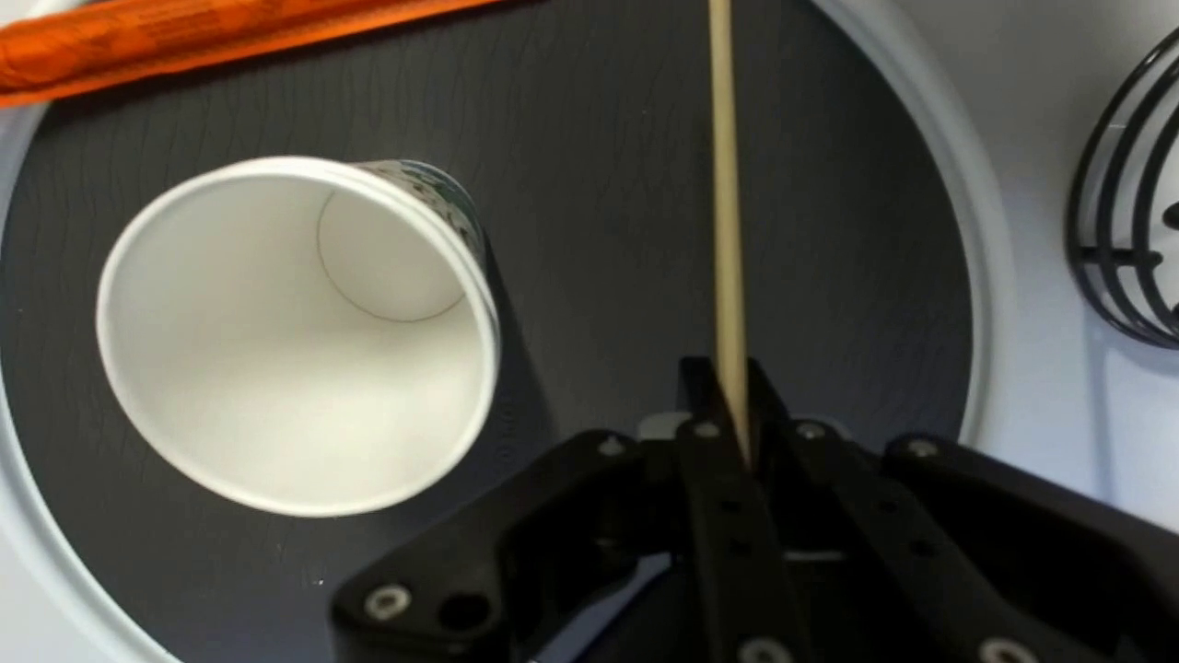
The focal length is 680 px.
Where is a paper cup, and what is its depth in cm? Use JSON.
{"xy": [297, 323], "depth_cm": 21.6}
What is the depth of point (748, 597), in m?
0.077
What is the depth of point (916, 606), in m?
0.077
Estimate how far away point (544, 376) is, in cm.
29.3
